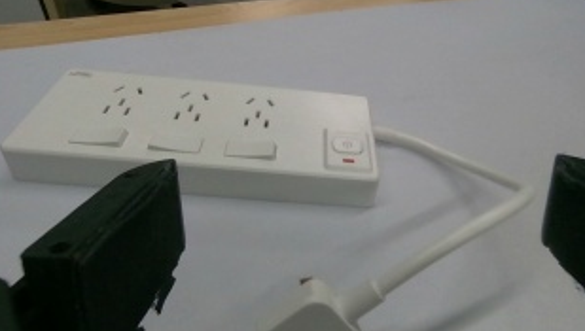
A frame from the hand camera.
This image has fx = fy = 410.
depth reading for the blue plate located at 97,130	Can't see any blue plate.
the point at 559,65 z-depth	16 inches.
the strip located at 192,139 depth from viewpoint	10 inches.
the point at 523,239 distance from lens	10 inches.
